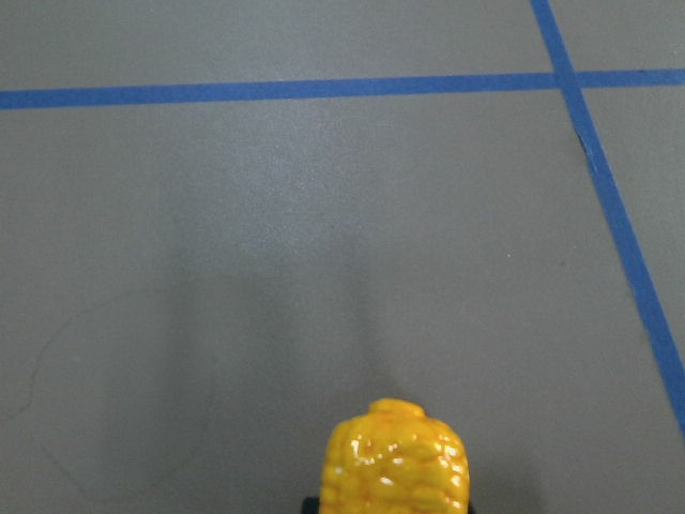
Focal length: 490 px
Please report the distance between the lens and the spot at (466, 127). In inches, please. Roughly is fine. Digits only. 9
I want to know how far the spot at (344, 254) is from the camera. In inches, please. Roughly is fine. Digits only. 8
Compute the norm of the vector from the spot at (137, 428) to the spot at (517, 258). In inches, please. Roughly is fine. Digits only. 6
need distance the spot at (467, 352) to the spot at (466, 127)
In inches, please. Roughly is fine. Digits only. 4
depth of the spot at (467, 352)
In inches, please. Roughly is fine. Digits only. 7
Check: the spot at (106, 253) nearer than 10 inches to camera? yes
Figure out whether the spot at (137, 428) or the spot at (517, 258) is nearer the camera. spot at (137, 428)
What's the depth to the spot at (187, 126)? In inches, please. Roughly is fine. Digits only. 9
